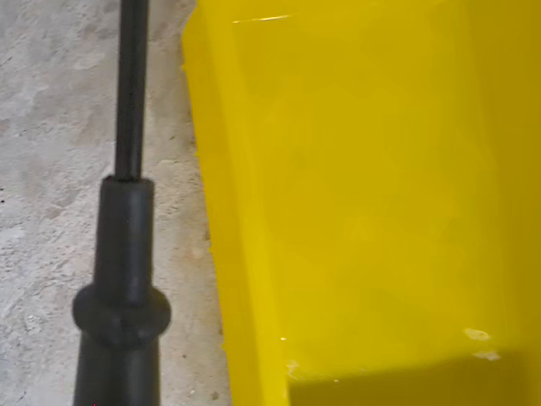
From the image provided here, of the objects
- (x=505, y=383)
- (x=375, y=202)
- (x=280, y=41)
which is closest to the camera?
(x=280, y=41)

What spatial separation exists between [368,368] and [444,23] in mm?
178

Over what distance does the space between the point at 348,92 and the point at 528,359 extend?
16.0 cm

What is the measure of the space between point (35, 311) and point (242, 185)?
0.126 meters

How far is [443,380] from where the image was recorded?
31.0 centimetres

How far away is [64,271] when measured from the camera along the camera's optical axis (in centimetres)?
23.7

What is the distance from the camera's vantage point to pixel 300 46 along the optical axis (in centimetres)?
27.6

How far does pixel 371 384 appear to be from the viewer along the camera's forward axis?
0.295 m

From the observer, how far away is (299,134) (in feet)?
0.911

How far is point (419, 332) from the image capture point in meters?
0.305

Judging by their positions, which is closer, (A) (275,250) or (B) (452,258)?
(A) (275,250)

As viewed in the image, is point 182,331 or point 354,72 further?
point 354,72

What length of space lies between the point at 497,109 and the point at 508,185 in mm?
38

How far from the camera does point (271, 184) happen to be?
27.3cm

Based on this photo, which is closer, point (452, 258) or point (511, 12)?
point (511, 12)

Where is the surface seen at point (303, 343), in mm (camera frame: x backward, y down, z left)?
(-281, 67, -13)

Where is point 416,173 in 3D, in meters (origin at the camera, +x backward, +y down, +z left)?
(-0.302, -0.016, -0.071)

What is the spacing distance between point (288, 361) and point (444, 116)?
148 mm

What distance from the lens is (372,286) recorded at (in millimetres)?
294

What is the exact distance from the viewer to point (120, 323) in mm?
72

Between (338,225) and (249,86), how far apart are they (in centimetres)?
8.3

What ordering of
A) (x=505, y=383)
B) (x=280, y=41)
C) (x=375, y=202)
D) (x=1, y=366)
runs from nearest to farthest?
(x=1, y=366) → (x=280, y=41) → (x=375, y=202) → (x=505, y=383)

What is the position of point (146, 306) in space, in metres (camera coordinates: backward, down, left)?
(-0.075, 0.015, 0.019)
